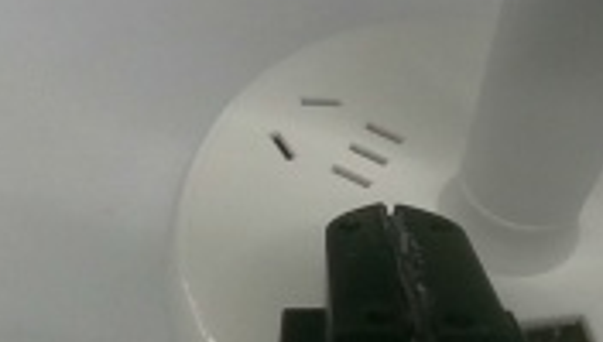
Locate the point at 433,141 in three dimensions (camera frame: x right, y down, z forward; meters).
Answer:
(0.025, -0.005, 0.141)

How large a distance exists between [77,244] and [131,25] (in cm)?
7.4

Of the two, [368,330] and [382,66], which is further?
[382,66]

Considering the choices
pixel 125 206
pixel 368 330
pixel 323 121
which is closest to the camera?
pixel 368 330

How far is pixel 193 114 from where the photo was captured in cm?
18.6

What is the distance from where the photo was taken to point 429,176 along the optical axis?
136 millimetres

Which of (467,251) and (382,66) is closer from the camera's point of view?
(467,251)

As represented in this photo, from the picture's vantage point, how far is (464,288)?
0.274 ft

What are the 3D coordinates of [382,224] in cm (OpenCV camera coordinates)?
(1.1, 0.7, 10.1)

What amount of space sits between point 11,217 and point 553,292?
0.114 metres

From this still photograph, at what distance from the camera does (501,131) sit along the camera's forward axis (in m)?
0.106

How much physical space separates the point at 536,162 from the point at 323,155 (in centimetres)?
4.6

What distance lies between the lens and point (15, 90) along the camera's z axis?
0.624ft

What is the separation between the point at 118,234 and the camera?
0.531 feet

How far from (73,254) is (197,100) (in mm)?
53

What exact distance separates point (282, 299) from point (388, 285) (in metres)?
0.037

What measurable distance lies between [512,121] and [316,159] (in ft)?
0.143

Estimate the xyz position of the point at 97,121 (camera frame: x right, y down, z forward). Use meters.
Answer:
(-0.050, -0.012, 0.184)

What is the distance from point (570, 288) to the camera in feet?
0.395

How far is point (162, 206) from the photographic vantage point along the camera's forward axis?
16.7 centimetres

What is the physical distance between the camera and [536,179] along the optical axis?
0.332ft

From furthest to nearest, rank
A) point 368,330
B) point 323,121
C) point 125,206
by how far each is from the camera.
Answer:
point 125,206, point 323,121, point 368,330
